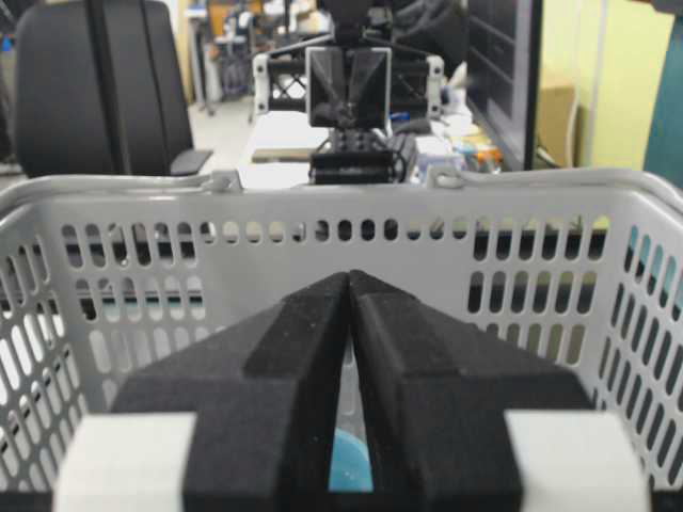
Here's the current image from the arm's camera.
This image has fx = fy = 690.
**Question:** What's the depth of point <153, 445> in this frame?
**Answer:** Around 80 millimetres.

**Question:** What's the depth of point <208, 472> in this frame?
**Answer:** Around 80 millimetres.

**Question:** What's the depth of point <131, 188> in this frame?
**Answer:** Around 472 millimetres.

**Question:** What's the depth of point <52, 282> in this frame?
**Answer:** Around 482 millimetres.

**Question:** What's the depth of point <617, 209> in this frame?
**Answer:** Around 460 millimetres.

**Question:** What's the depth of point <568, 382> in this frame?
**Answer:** Around 84 millimetres.

